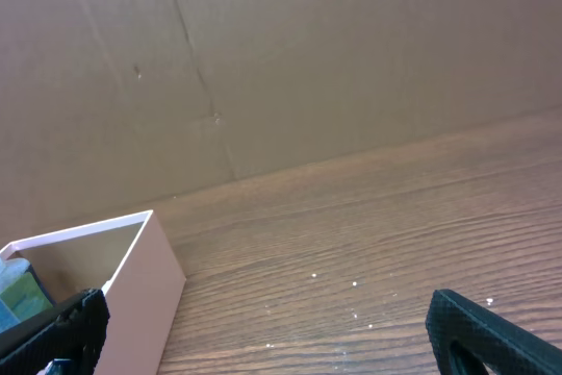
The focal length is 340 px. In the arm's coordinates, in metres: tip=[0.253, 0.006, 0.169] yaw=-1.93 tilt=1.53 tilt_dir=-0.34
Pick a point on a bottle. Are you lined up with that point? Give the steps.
Bottle: pixel (0, 296)
Spot straight below the gripper: below the image
Error right in the image ≈ -0.275 m
Error up in the image ≈ 0.158 m
Image right, in the arm's axes = (cos(yaw), sin(yaw)) = (cos(-1.93), sin(-1.93)) = (-0.352, -0.936)
Image up, in the arm's axes = (-sin(yaw), cos(yaw)) = (0.936, -0.352)
Move = error right * image right + error up * image up = -0.275 * (-0.352, -0.936) + 0.158 * (0.936, -0.352) = (0.245, 0.202) m
New position = tip + move = (0.253, 0.006) + (0.245, 0.202) = (0.498, 0.208) m
Distance to move = sqrt(0.245^2 + 0.202^2) = 0.318 m
Lined up (within 0.02 m)? 0.318 >= 0.02, so no
